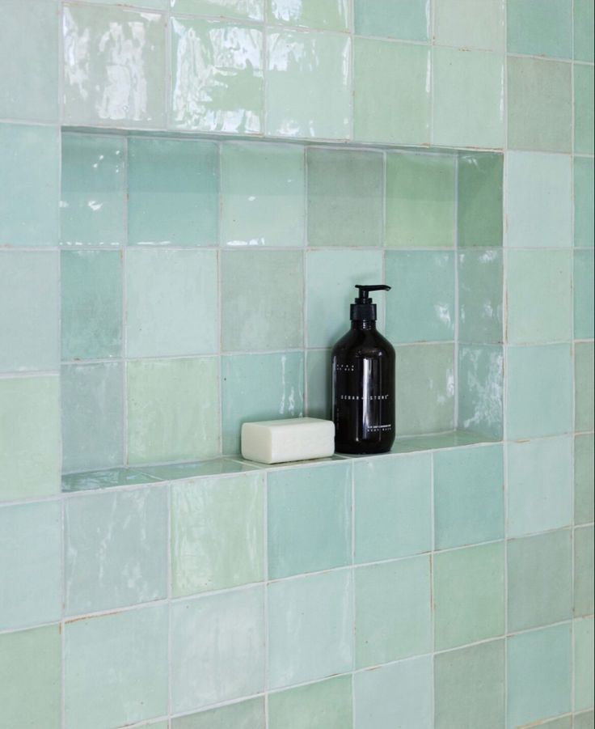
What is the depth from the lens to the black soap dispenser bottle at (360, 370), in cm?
129.9
